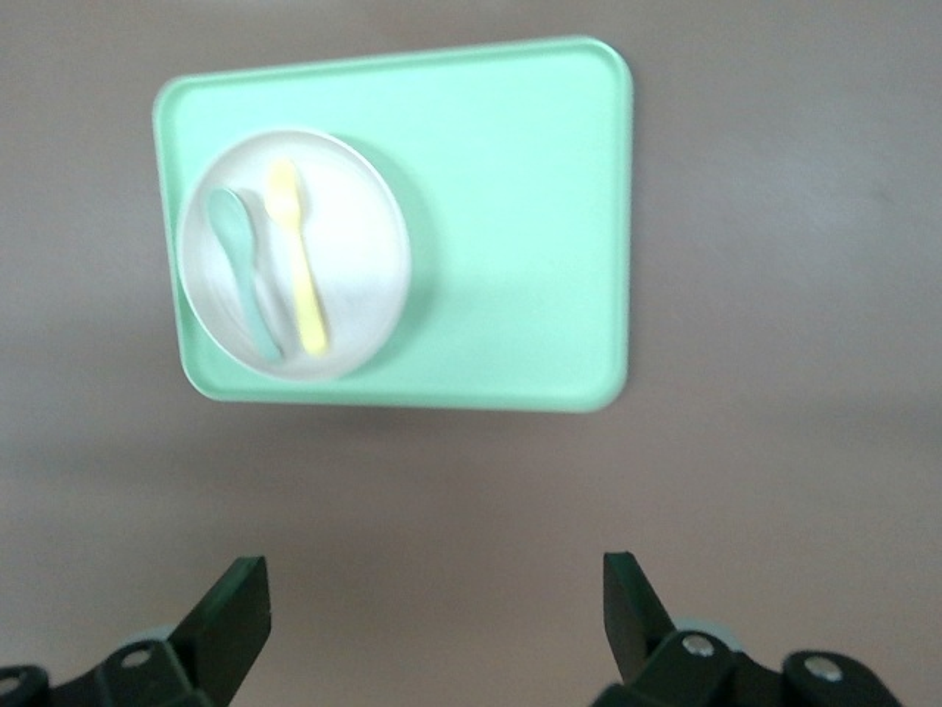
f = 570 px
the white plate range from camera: 44 cm
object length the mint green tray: 38 cm
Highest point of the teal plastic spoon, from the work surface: 3 cm
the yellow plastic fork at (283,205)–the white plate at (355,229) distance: 6 cm
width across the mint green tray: 26 cm
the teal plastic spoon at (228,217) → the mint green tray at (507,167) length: 22 cm
